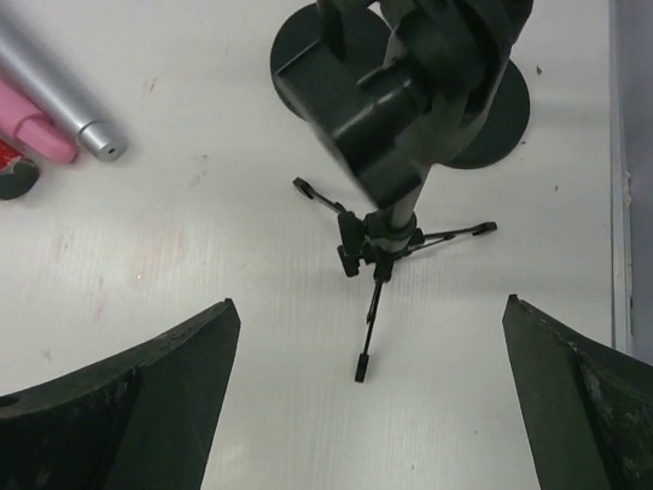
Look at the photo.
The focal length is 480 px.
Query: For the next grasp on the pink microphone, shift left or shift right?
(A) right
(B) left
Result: B
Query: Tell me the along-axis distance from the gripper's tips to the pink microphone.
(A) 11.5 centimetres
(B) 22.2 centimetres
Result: B
